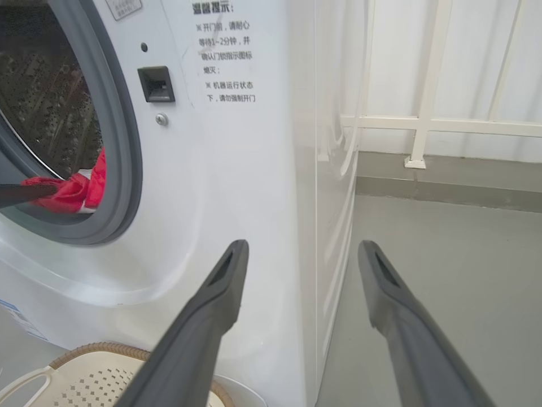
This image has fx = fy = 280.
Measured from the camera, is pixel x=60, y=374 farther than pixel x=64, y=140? No.
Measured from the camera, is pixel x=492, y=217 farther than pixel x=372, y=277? Yes.
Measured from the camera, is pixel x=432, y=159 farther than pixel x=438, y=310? Yes.
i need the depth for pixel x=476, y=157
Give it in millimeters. ~997 millimeters.
